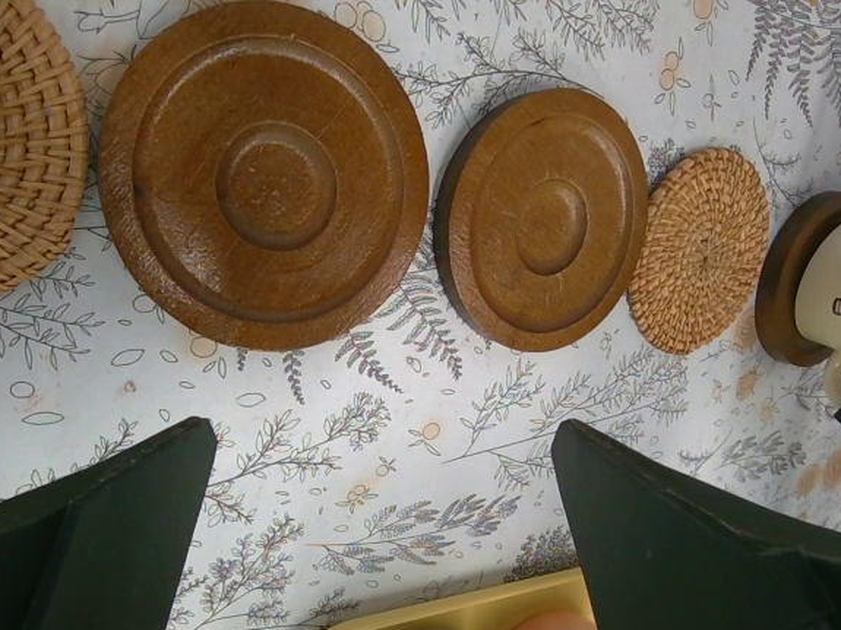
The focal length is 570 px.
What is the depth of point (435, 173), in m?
0.22
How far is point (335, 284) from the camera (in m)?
0.20
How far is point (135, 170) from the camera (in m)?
0.17
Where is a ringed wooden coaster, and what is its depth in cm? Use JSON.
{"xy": [809, 225], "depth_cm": 32.2}
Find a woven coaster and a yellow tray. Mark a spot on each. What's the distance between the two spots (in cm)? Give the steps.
Woven coaster: at (699, 266), depth: about 29.7 cm
Yellow tray: at (484, 614), depth: about 29.6 cm
Gap across the image: about 21.5 cm
Depth gap = 29.7 - 29.6 = 0.1 cm
Total distance = sqrt(gap across the image^2 + depth gap^2) = sqrt(21.5^2 + 0.1^2) = 21.5 cm
